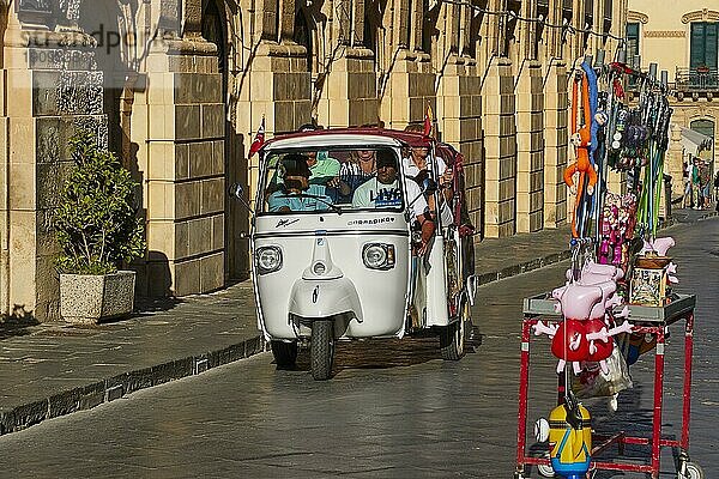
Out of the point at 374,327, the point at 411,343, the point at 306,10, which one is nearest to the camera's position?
the point at 374,327

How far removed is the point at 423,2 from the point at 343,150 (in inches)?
575

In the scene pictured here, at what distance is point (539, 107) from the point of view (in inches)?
1401

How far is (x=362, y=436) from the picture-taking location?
11070mm

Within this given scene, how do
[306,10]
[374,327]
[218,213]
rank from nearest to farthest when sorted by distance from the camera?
[374,327], [218,213], [306,10]

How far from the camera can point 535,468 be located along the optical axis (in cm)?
1016

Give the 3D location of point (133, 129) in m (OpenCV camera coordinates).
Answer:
(-2.31, -1.12, 18.86)

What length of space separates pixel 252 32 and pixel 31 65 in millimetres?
5698

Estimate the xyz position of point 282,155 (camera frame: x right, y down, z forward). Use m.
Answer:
(-0.60, -0.66, 14.35)

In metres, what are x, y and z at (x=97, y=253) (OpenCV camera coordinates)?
(-2.30, 0.12, 16.22)

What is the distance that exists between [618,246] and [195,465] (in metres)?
2.89

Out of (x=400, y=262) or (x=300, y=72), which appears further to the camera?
(x=300, y=72)

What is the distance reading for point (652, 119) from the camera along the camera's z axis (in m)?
12.9

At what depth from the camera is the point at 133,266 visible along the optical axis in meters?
18.7

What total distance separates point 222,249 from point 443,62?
34.6 ft

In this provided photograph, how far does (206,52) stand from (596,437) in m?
10.6

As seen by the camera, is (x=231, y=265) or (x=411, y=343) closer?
(x=411, y=343)

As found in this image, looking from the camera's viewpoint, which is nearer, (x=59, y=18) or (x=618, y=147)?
(x=618, y=147)

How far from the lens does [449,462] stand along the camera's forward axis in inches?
400

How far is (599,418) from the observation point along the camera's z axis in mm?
11812

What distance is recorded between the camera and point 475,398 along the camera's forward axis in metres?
12.8

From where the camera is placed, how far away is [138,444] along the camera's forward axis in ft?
35.6

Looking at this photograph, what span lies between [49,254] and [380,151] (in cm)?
352
